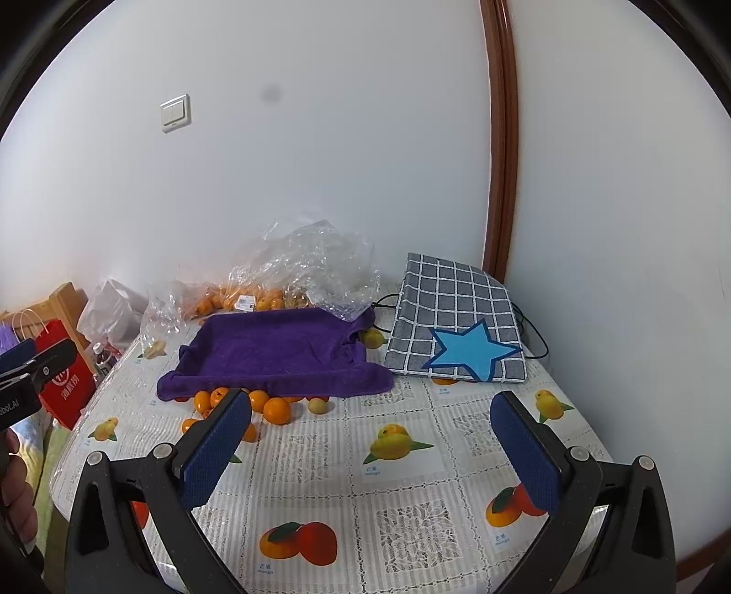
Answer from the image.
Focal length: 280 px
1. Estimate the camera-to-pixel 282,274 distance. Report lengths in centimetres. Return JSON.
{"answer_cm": 66.1}
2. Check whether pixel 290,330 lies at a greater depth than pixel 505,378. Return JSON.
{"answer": true}
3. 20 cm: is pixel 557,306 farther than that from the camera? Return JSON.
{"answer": true}
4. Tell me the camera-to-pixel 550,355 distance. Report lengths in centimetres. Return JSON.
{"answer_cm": 52.5}
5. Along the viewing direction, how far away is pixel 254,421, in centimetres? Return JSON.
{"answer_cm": 36.4}
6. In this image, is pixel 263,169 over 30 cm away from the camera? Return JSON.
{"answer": true}
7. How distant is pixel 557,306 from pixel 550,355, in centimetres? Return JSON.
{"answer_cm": 11.0}
